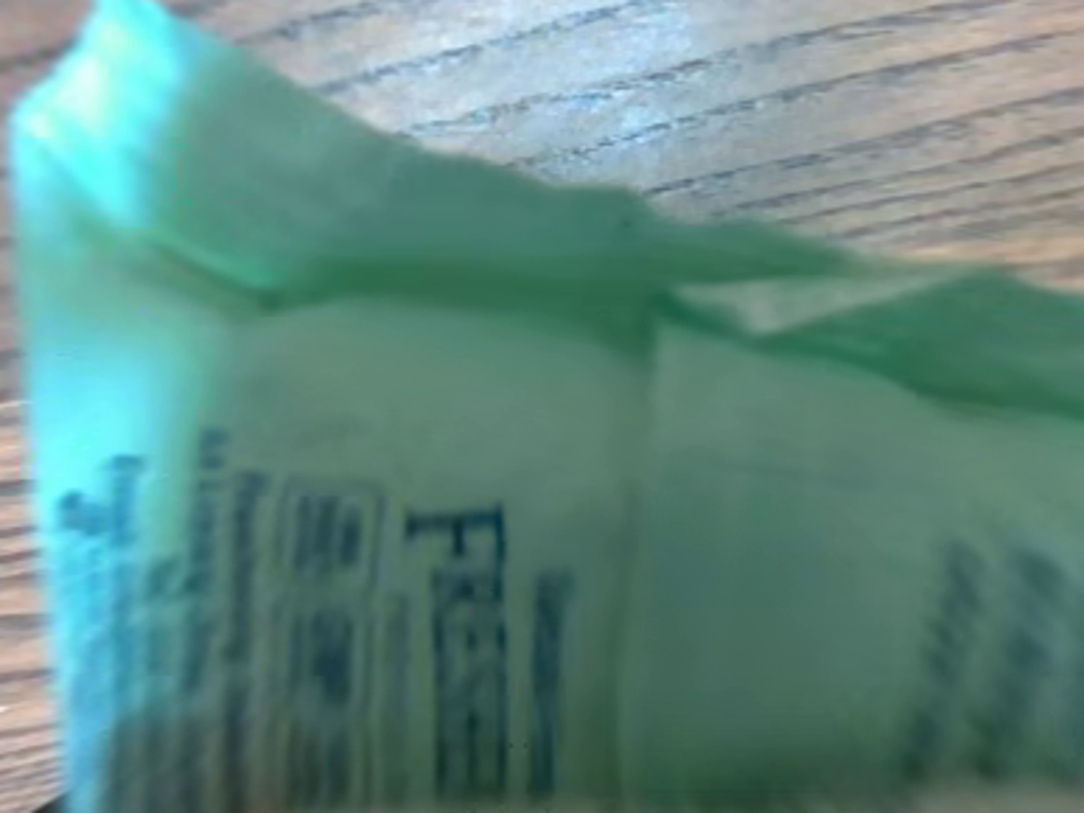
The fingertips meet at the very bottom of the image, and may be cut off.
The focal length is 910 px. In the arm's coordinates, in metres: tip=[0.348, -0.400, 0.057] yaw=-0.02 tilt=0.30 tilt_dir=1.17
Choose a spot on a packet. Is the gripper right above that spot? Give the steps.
Packet: pixel (586, 503)
Where the gripper would land: (606, 611)
Error right in the picture ~ -0.003 m
Error up in the picture ~ 0.018 m
Picture right, in the arm's axes = (cos(yaw), sin(yaw)) = (cos(-0.02), sin(-0.02)) = (1.000, -0.020)
Picture up, in the arm's axes = (-sin(yaw), cos(yaw)) = (0.020, 1.000)
Move = error right * picture right + error up * picture up = -0.003 * (1.000, -0.020) + 0.018 * (0.020, 1.000) = (-0.003, 0.018) m
New position = tip + move = (0.348, -0.400) + (-0.003, 0.018) = (0.345, -0.382) m
Length of the move = sqrt((-0.003)**2 + 0.018**2) = 0.018 m
Lined up (within 0.02 m)? 0.018 < 0.02, so yes
